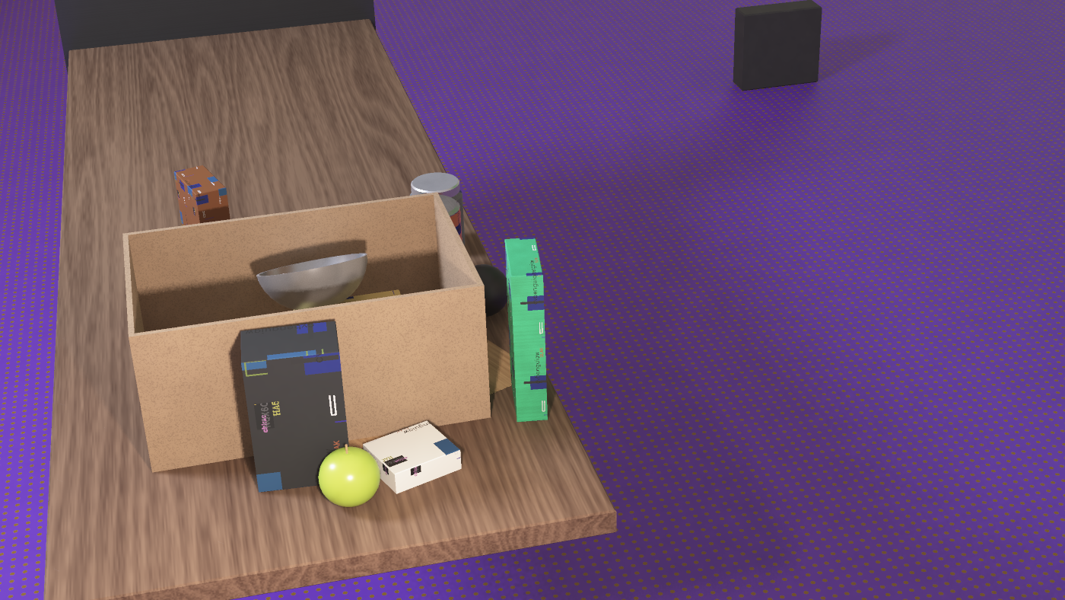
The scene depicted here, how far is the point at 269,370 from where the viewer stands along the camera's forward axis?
1613mm

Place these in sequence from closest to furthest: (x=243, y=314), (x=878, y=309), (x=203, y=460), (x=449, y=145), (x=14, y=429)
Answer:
(x=203, y=460), (x=243, y=314), (x=14, y=429), (x=878, y=309), (x=449, y=145)

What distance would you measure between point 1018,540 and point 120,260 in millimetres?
1592

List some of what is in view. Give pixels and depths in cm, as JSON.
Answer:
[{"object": "box", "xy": [414, 456], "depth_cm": 168.6}]

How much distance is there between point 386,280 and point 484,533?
0.469 meters

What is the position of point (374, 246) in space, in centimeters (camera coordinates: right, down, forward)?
(-19.5, -6.6, 194.6)

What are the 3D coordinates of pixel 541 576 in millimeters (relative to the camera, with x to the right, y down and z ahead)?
(15, 472, 2689)

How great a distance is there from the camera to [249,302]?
1.938m

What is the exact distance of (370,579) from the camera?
8.846 feet

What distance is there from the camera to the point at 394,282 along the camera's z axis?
1976 mm

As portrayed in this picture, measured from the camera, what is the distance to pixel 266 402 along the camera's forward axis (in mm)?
1630

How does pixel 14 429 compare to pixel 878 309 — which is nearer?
pixel 14 429

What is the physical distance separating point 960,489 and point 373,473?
1569 millimetres

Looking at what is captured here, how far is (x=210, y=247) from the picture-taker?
189.2 cm

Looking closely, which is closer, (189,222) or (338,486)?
(338,486)

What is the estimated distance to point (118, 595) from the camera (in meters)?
1.535

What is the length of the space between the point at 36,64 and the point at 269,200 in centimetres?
307.6

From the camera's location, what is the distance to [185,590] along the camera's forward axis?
1.549 m
